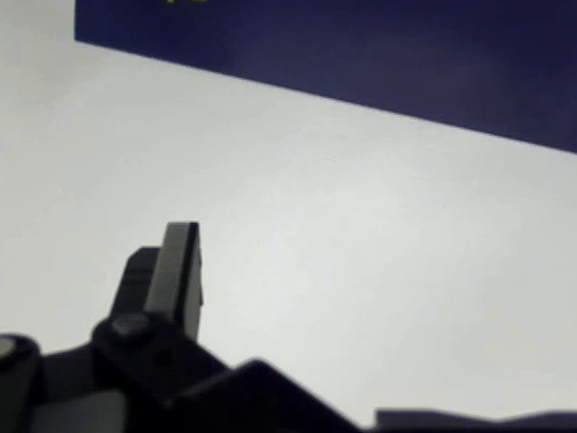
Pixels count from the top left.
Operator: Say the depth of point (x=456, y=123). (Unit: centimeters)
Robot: Approximately 16.6 centimeters
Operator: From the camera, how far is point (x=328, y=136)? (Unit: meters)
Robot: Approximately 0.189 meters
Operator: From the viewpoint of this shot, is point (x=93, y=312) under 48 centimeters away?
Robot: Yes
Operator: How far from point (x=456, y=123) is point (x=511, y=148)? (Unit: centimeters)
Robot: Approximately 2.9 centimeters
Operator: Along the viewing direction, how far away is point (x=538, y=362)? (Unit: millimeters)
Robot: Approximately 249 millimeters
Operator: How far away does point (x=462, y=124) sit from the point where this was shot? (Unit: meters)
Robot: Approximately 0.166 meters
